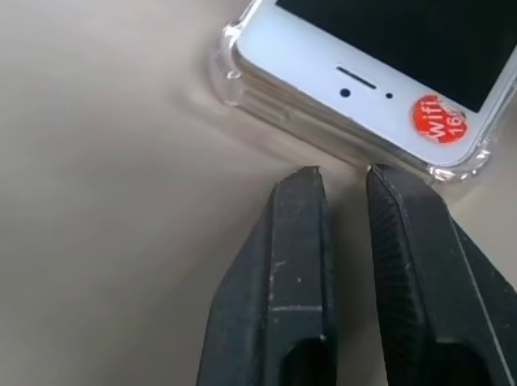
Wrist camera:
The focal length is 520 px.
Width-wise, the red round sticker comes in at 1 cm.
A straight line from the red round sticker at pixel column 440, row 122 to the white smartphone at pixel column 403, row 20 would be 3 cm long.
